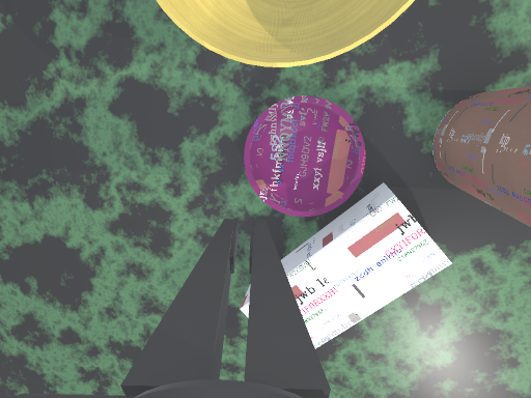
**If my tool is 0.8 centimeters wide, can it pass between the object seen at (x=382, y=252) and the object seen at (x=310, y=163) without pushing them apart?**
Yes.

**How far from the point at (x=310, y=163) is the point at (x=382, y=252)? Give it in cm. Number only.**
7.9

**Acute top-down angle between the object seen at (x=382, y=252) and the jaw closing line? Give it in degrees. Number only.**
43

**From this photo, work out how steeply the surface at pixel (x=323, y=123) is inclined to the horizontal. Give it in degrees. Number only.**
34

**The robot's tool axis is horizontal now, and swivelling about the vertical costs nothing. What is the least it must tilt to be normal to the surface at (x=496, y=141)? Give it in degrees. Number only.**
0

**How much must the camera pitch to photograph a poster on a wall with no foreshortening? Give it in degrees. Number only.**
73

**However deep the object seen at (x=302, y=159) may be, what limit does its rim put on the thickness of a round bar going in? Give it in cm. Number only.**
7.4

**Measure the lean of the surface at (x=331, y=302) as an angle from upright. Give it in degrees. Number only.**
90

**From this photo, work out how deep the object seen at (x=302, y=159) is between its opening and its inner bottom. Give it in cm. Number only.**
1.9

